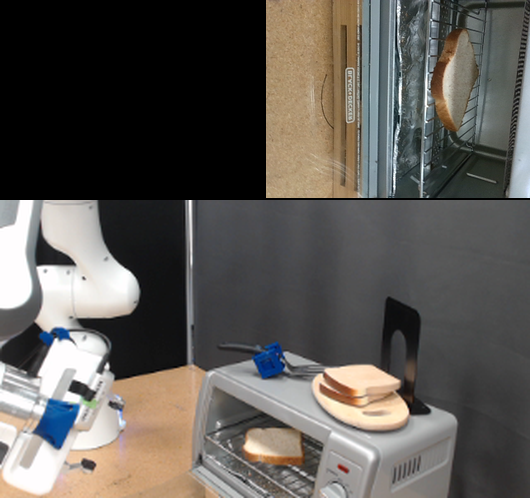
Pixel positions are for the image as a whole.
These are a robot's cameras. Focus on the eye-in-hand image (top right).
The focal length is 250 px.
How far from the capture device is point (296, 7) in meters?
0.274

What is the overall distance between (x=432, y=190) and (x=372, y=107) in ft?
0.479

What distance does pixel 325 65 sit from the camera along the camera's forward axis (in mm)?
316

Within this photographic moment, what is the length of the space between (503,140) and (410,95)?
0.693ft

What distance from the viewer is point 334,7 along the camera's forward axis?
0.312m

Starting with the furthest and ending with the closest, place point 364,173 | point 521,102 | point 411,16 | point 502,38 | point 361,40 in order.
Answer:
1. point 502,38
2. point 411,16
3. point 364,173
4. point 361,40
5. point 521,102

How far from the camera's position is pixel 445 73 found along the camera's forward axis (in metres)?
0.271

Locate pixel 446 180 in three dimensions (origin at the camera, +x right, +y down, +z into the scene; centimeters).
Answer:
(6.6, 12.2, 37.5)

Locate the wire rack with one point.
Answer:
(436, 124)

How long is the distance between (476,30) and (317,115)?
1.028 feet

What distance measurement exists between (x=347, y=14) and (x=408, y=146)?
212 mm

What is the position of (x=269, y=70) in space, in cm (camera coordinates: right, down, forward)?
(-13.5, -2.8, 25.9)

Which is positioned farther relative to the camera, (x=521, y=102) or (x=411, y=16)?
(x=411, y=16)

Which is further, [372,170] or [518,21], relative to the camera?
[518,21]

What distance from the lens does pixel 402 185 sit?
1.189 feet

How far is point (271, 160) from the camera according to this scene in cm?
27.4

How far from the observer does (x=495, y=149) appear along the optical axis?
0.466 metres

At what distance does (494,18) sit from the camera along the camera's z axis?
44.2 centimetres
